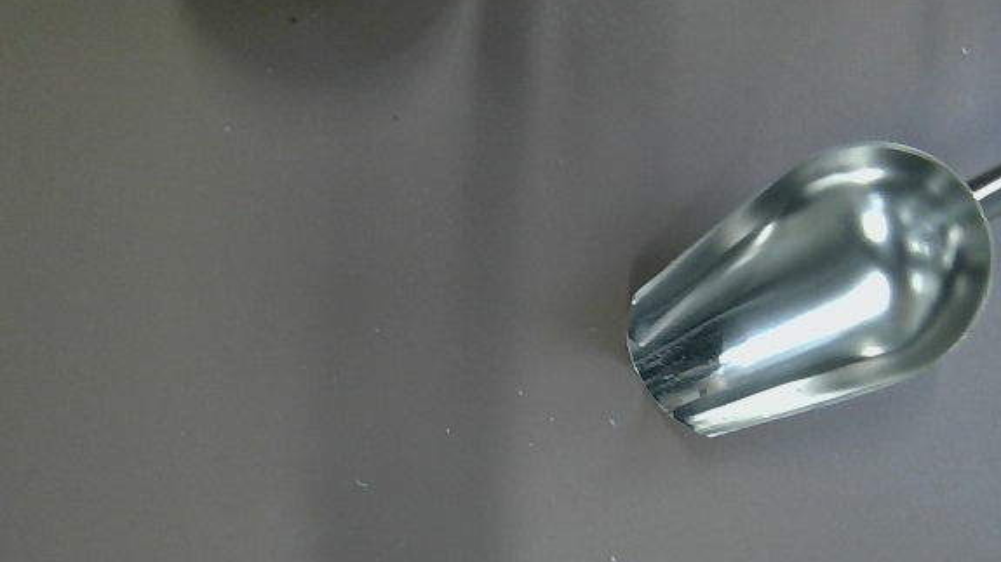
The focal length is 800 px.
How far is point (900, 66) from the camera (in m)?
0.354
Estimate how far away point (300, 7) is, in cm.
36.7
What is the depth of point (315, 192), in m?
0.369
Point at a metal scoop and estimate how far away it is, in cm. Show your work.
Position in the image: (810, 286)
Edge pixels: (818, 156), (948, 350)
Size in pixels = √((948 − 818)² + (350 − 156)²) = 234 px
Physical size ≈ 9.6 cm
Distance from the camera = focal length × physical size ÷ size in pixels = 800 × 9.6 ÷ 234 = 32.8 cm
